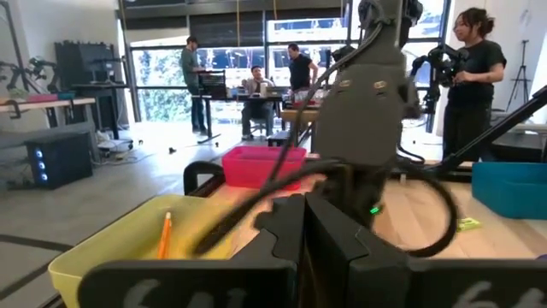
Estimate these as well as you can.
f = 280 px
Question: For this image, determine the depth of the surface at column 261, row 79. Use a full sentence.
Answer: The surface at column 261, row 79 lies at roughly 3763 mm from the camera.

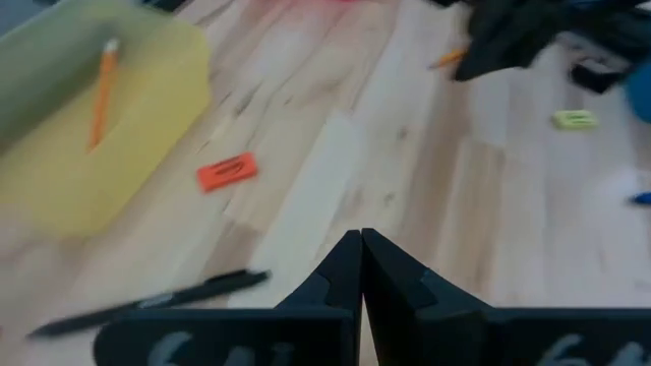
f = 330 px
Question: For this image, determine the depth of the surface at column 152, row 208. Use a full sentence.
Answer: The surface at column 152, row 208 lies at roughly 253 mm from the camera.

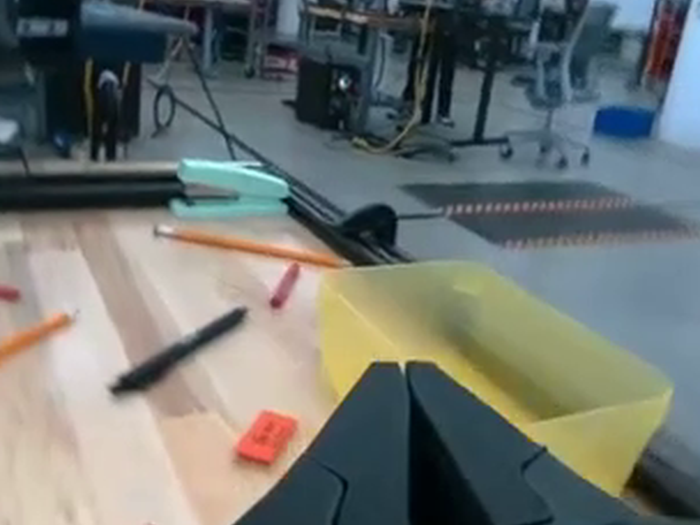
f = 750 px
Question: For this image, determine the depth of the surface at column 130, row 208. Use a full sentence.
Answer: The surface at column 130, row 208 lies at roughly 742 mm from the camera.

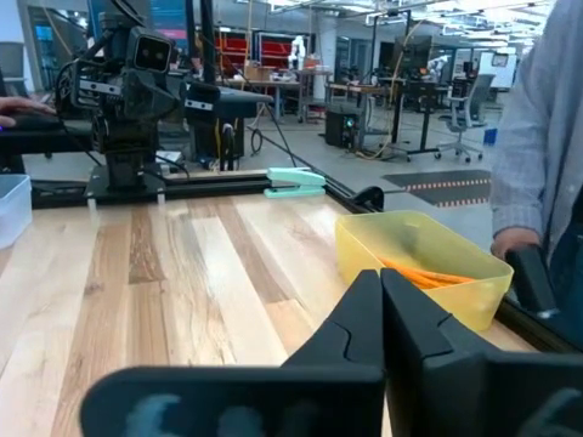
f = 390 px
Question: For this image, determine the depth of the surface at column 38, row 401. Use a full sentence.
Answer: The surface at column 38, row 401 lies at roughly 313 mm from the camera.

